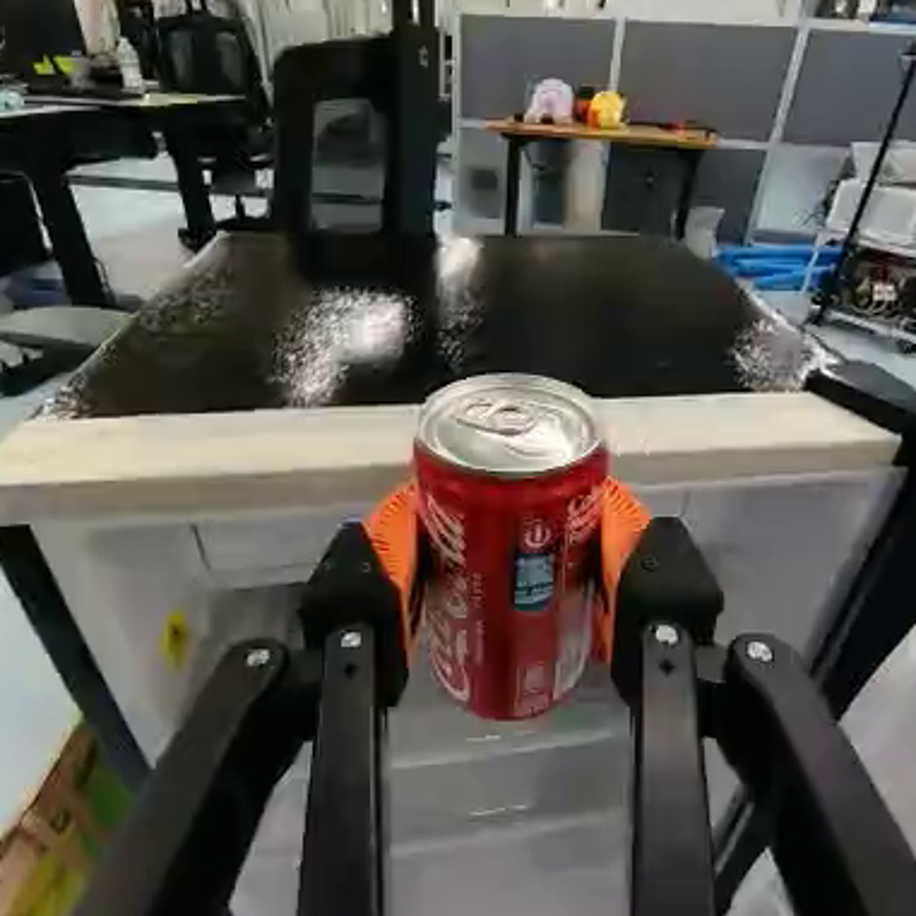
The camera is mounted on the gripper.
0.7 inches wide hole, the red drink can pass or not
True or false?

false

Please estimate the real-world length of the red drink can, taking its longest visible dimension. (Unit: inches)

4.3 inches

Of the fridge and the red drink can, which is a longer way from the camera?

the fridge

